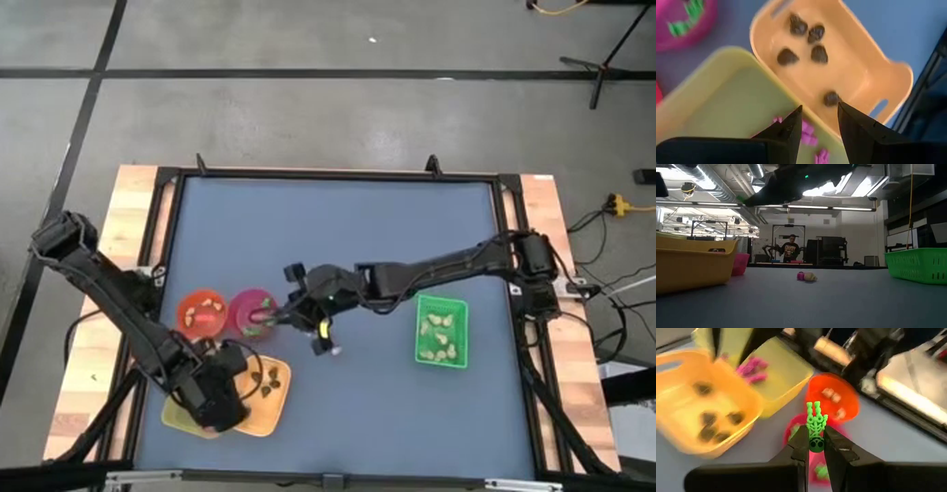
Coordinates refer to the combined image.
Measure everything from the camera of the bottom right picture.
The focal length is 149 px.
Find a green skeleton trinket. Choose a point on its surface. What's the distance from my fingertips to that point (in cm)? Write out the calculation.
Where the fingertips would meet: pixel (814, 435), depth ≈ 10.9 cm
Green skeleton trinket: pixel (815, 424), depth ≈ 10.3 cm
Forward = object depth − fingertip depth = 10.3 − 10.9 = -0.6 cm
Right of the fingertips ≈ 0.1 cm
Down from the fingertips ≈ -0.9 cm
Total distance = √(forward² + right² + down²) = √((-0.6)² + 0.1² + (-0.9)²) = 1.1 cm
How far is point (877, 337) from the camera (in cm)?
29.1
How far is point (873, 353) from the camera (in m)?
0.317
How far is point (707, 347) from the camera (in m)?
0.238
